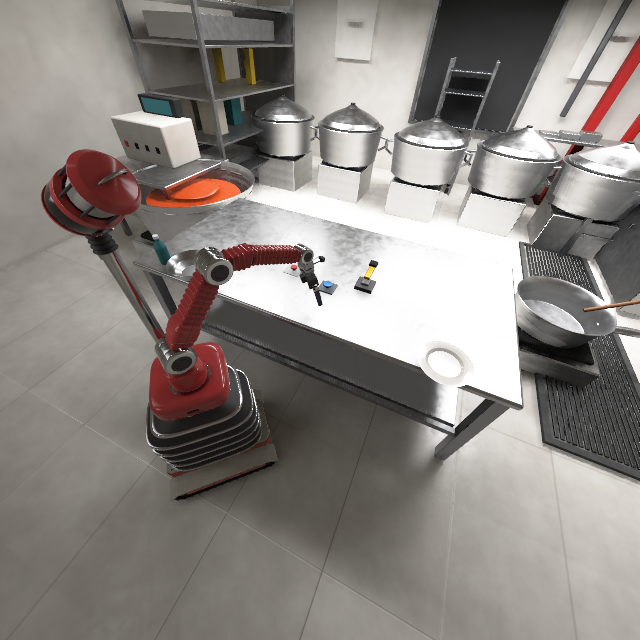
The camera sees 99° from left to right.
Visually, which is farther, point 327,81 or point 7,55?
point 327,81

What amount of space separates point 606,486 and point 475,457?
0.813 m

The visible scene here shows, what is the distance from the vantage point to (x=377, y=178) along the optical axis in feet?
17.442

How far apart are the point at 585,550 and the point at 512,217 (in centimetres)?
368.6

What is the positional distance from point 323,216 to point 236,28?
245.3cm

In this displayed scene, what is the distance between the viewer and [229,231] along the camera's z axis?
2046 millimetres

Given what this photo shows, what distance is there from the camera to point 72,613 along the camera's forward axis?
50.14 inches

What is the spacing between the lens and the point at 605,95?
3740 mm

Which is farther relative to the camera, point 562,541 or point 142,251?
point 142,251

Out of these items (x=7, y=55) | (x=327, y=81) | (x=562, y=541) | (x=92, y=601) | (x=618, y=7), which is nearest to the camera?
(x=92, y=601)

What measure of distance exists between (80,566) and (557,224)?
17.530 feet

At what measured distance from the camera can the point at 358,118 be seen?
3793 mm

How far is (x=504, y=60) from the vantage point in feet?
13.138

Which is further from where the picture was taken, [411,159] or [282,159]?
[282,159]

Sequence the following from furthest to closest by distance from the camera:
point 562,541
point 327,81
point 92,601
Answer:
point 327,81 → point 562,541 → point 92,601

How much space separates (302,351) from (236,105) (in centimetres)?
411.5

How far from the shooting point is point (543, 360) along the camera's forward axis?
2.184 metres

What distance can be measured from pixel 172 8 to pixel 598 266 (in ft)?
21.313

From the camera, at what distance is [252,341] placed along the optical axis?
6.502 feet

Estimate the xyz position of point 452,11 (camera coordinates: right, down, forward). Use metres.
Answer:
(1.913, -4.455, 3.905)

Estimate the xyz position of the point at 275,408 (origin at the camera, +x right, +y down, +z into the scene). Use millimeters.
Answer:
(-330, 656, 2005)

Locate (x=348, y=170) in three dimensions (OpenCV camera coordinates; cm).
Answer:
(44.0, -231.0, 417.9)

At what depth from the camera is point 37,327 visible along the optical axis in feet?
7.952
